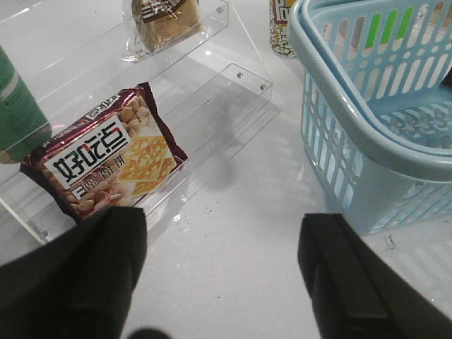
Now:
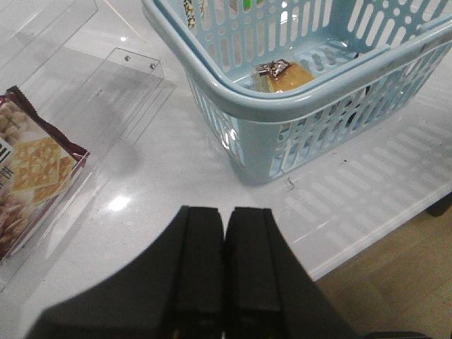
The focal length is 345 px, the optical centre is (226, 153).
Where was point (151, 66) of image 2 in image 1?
[262, 86]
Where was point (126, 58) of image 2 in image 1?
[239, 75]
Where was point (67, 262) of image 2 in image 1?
[148, 260]
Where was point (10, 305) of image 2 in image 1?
hidden
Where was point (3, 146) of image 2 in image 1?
[123, 136]
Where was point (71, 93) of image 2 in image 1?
[180, 98]
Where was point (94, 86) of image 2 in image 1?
[202, 95]
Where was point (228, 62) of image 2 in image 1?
hidden
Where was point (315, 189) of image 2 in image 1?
[419, 256]
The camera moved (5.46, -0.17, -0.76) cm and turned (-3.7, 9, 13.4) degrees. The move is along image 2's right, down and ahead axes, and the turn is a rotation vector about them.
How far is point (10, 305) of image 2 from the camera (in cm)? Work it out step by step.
Match in image 1: hidden, so can't triangulate
Depth: about 35.6 cm
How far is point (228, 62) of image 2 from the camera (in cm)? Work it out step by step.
Match in image 1: hidden, so can't triangulate
Depth: about 48.3 cm
